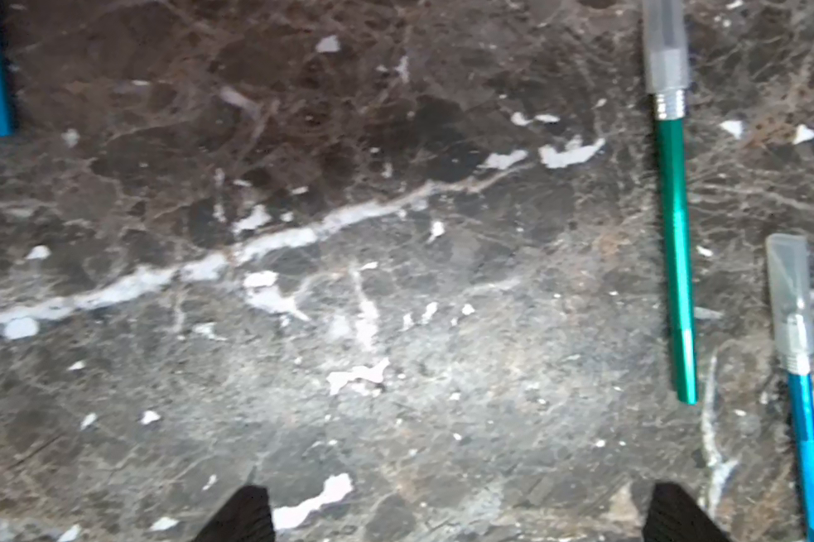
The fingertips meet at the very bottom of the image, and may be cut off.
Along where the gripper points, the separation between its tips and the translucent protective cap seen at <786, 246> is 102 mm.
The lateral offset of the translucent protective cap seen at <786, 246> from the gripper fingertips is 114 mm right.
